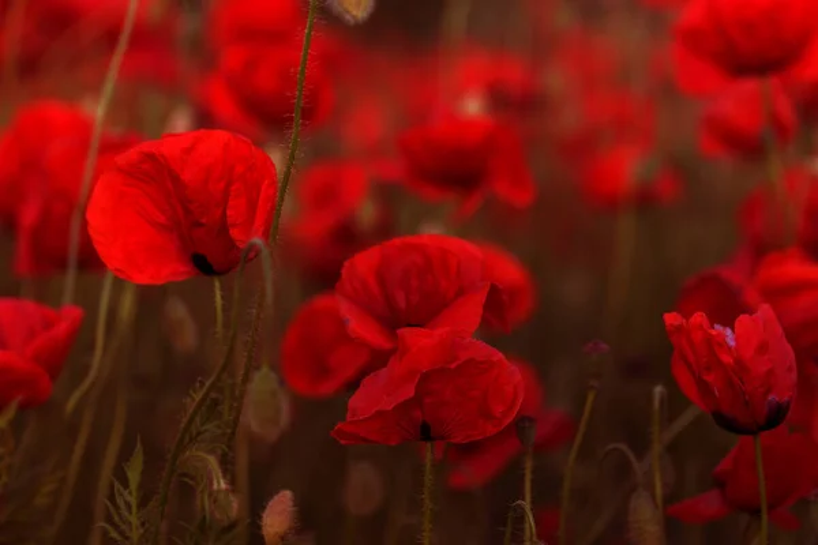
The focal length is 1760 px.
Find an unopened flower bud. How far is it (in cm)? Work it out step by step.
Position in the image: (363, 489)
Endpoints: (363, 461), (363, 515)
Span in the image = 515 - 461 = 54 px
True span ~ 2.0 cm
Distance = focal length * true span / span in the image = 1760 * 2.0 / 54 = 65.2 cm
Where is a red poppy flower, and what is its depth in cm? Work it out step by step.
Position in the image: (182, 206)
Endpoints: (93, 240), (274, 170)
Span in the image = sqrt((274 - 93)**2 + (240 - 170)**2) = 194 px
True span ~ 5.9 cm
Distance = focal length * true span / span in the image = 1760 * 5.9 / 194 = 53.5 cm
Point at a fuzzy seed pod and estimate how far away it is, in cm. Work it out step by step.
Position in the image: (267, 405)
Endpoints: (263, 365), (270, 442)
Span in the image = sqrt((270 - 263)**2 + (442 - 365)**2) = 77 px
True span ~ 2.3 cm
Distance = focal length * true span / span in the image = 1760 * 2.3 / 77 = 52.6 cm
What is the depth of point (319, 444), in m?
0.834
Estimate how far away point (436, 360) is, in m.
0.502
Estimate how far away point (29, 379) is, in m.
0.536
